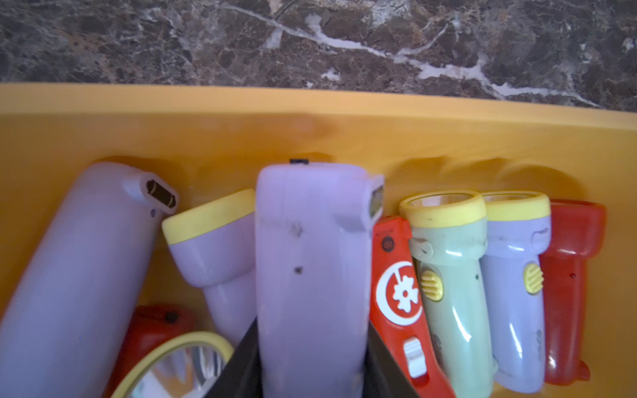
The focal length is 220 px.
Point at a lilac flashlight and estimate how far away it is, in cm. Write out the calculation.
Pixel: (310, 241)
Edge pixels: (256, 279), (370, 282)
Apparent size = √((370 − 256)² + (282 − 279)²) = 114 px
Physical size ≈ 3.5 cm
Depth = focal length × physical size / apparent size = 220 × 3.5 / 114 = 6.8 cm
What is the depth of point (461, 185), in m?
0.16
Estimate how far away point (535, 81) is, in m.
0.18
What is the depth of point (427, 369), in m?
0.12
